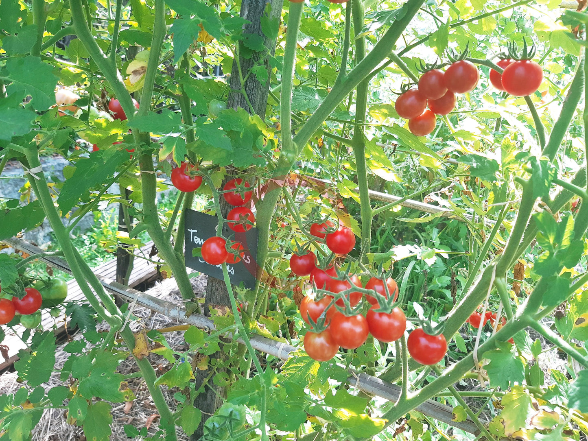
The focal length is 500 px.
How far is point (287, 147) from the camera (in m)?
0.398
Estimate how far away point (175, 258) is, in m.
0.543
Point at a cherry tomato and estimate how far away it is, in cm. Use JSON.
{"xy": [386, 324], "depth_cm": 33.5}
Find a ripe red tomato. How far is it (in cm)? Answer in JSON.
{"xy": [522, 77], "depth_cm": 34.4}
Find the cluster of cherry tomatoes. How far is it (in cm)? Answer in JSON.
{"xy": [235, 215], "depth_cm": 46.9}
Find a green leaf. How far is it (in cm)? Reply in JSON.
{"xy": [90, 175], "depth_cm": 42.7}
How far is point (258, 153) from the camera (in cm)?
41.1
